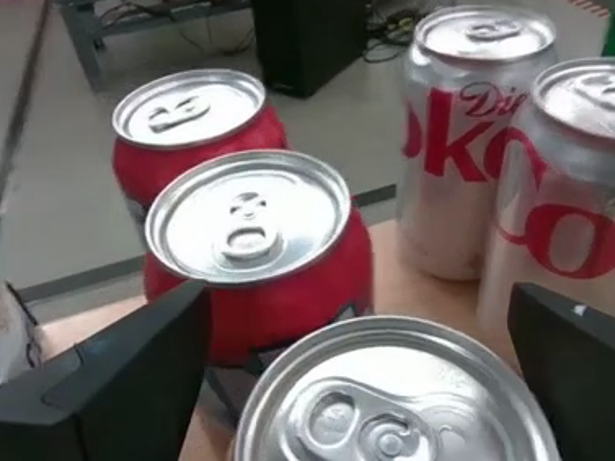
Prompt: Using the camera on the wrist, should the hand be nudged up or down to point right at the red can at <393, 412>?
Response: down

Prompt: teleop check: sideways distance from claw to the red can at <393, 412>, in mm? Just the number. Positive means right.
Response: 4

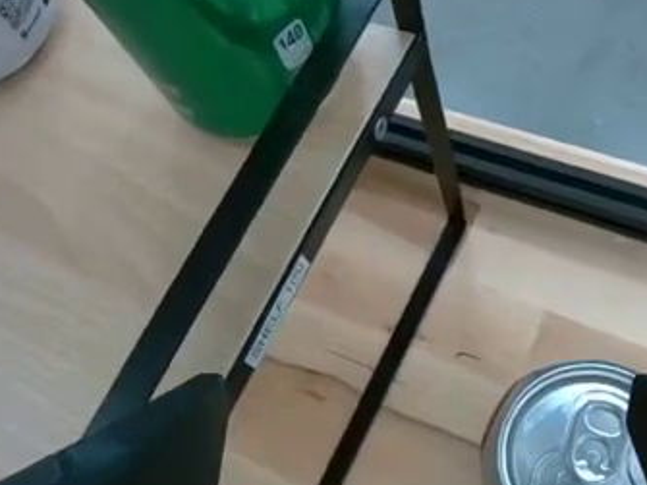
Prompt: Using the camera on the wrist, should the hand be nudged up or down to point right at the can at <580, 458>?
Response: down

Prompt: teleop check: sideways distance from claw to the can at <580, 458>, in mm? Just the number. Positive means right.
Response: 45

